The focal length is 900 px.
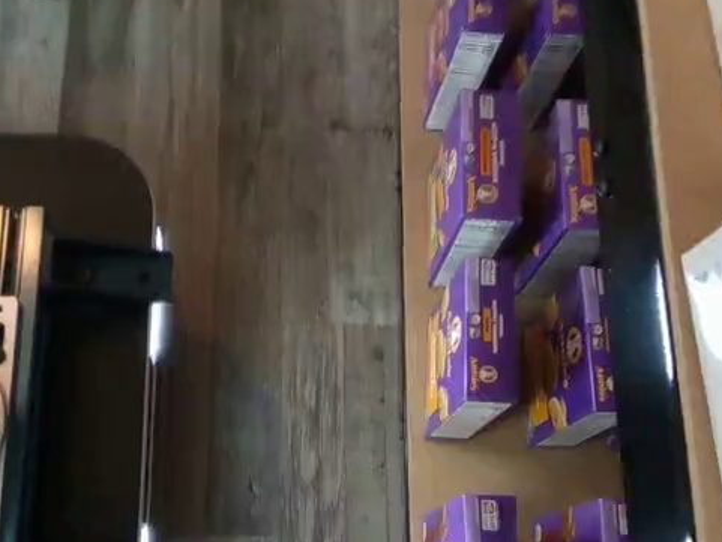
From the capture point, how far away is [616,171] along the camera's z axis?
1.387ft

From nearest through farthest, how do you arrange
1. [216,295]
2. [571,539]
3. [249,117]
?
[571,539] → [216,295] → [249,117]

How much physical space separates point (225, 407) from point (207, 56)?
1.568 ft

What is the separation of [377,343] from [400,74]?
13.95 inches

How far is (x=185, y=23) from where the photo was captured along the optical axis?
1.23m

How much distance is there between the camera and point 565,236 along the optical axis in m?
0.90

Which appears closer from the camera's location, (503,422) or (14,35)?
(503,422)

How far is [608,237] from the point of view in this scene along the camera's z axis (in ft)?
1.39

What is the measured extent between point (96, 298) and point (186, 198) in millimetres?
446

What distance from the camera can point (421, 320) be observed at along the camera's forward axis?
3.409 feet

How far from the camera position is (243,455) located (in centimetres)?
102.8

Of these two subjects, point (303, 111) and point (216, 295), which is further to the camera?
point (303, 111)

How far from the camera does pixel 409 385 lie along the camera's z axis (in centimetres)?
100.8

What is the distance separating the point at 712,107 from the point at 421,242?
69.0 centimetres

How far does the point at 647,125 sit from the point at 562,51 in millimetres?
626

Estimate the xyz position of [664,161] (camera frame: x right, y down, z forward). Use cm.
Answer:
(12.3, -4.4, 37.5)

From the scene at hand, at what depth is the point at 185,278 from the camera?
43.22 inches

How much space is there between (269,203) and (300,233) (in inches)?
2.23

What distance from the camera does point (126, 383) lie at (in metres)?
0.71

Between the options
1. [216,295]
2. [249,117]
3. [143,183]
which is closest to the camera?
[143,183]

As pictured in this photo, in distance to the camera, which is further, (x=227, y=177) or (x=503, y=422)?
(x=227, y=177)

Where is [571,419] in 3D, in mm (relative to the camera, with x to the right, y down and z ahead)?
(201, 142, 866)

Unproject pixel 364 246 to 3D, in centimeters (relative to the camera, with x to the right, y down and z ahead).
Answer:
(0.4, -3.0, 114.0)
